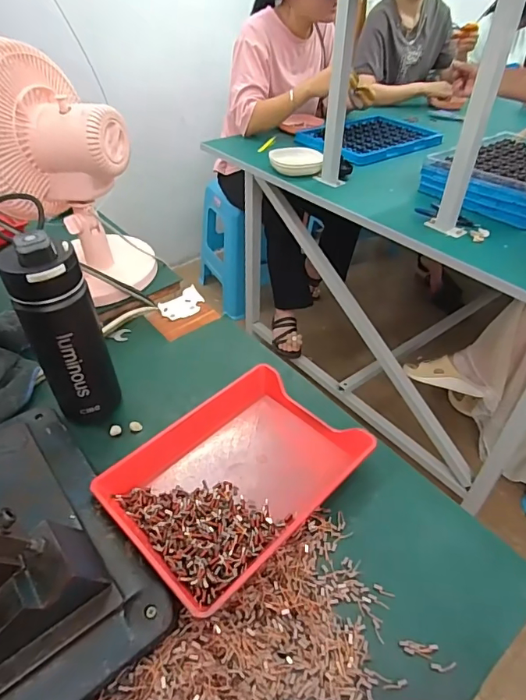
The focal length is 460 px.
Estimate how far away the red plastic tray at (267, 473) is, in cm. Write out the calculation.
Edges: (191, 614), (373, 434)
Physical span ~ 26.6 cm
Apparent span = sqrt((373 - 191)**2 + (614 - 434)**2) = 256 px
Depth = focal length * physical span / apparent span = 460 * 26.6 / 256 = 47.8 cm
